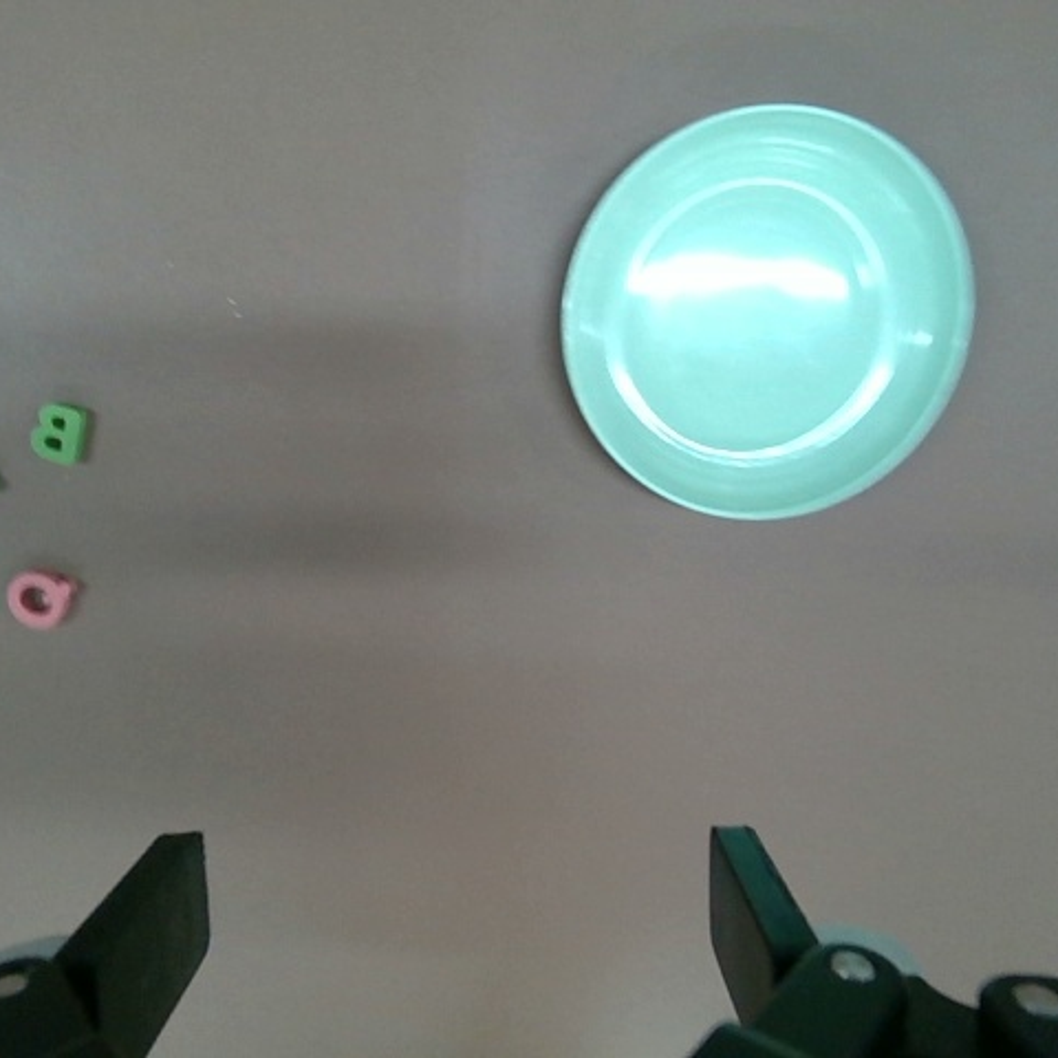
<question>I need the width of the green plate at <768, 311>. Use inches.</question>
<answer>Somewhere near 7.9 in.</answer>
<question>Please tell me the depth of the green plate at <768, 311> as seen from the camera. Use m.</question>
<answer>Its depth is about 0.433 m.</answer>
